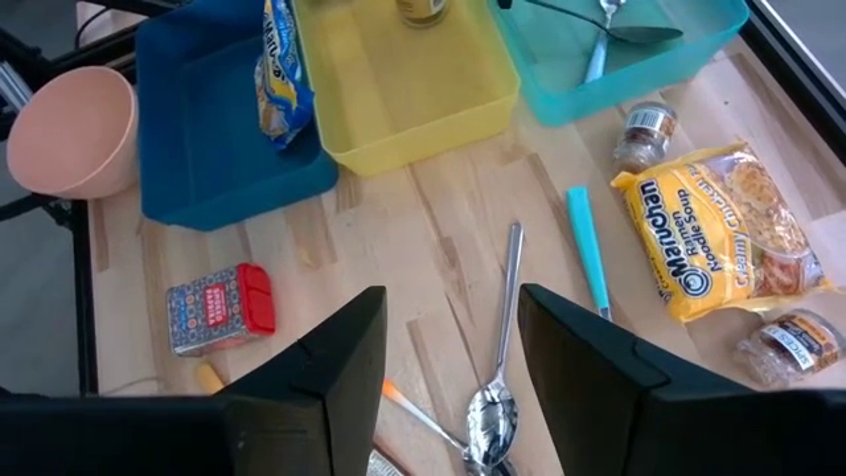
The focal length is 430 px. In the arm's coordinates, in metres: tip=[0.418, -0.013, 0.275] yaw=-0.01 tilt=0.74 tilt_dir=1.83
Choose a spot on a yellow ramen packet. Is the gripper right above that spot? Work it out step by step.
Yellow ramen packet: pixel (721, 245)
Where the gripper would land: (511, 365)
Offset right in the picture ~ 0.165 m
Offset up in the picture ~ 0.085 m
Picture right, in the arm's axes = (cos(yaw), sin(yaw)) = (cos(-0.01), sin(-0.01)) = (1.000, -0.010)
Picture up, in the arm's axes = (-sin(yaw), cos(yaw)) = (0.010, 1.000)
Move = offset right * picture right + offset up * picture up = 0.165 * (1.000, -0.010) + 0.085 * (0.010, 1.000) = (0.166, 0.083) m
Target = tip + move = (0.418, -0.013) + (0.166, 0.083) = (0.584, 0.070) m
Distance to move = sqrt(0.166**2 + 0.083**2) = 0.186 m
Lined up (within 0.02 m)? 0.186 >= 0.02, so no
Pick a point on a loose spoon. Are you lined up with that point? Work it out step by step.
Loose spoon: pixel (499, 384)
Where the gripper would land: (511, 365)
Offset right in the picture ~ -0.010 m
Offset up in the picture ~ -0.015 m
Picture right, in the arm's axes = (cos(yaw), sin(yaw)) = (cos(-0.01), sin(-0.01)) = (1.000, -0.010)
Picture up, in the arm's axes = (-sin(yaw), cos(yaw)) = (0.010, 1.000)
Move = offset right * picture right + offset up * picture up = -0.010 * (1.000, -0.010) + (-0.015) * (0.010, 1.000) = (-0.010, -0.015) m
Target = tip + move = (0.418, -0.013) + (-0.010, -0.015) = (0.408, -0.028) m
Distance to move = sqrt((-0.010)**2 + (-0.015)**2) = 0.018 m
Lined up (within 0.02 m)? 0.018 < 0.02, so yes
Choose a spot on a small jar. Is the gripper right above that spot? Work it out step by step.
Small jar: pixel (645, 126)
Where the gripper would land: (511, 365)
Offset right in the picture ~ 0.129 m
Offset up in the picture ~ 0.194 m
Picture right, in the arm's axes = (cos(yaw), sin(yaw)) = (cos(-0.01), sin(-0.01)) = (1.000, -0.010)
Picture up, in the arm's axes = (-sin(yaw), cos(yaw)) = (0.010, 1.000)
Move = offset right * picture right + offset up * picture up = 0.129 * (1.000, -0.010) + 0.194 * (0.010, 1.000) = (0.131, 0.193) m
Target = tip + move = (0.418, -0.013) + (0.131, 0.193) = (0.549, 0.180) m
Distance to move = sqrt(0.131**2 + 0.193**2) = 0.233 m
Lined up (within 0.02 m)? 0.233 >= 0.02, so no
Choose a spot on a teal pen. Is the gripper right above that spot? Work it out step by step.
Teal pen: pixel (587, 251)
Where the gripper would land: (511, 365)
Offset right in the picture ~ 0.072 m
Offset up in the picture ~ 0.094 m
Picture right, in the arm's axes = (cos(yaw), sin(yaw)) = (cos(-0.01), sin(-0.01)) = (1.000, -0.010)
Picture up, in the arm's axes = (-sin(yaw), cos(yaw)) = (0.010, 1.000)
Move = offset right * picture right + offset up * picture up = 0.072 * (1.000, -0.010) + 0.094 * (0.010, 1.000) = (0.073, 0.093) m
Target = tip + move = (0.418, -0.013) + (0.073, 0.093) = (0.491, 0.080) m
Distance to move = sqrt(0.073**2 + 0.093**2) = 0.118 m
Lined up (within 0.02 m)? 0.118 >= 0.02, so no
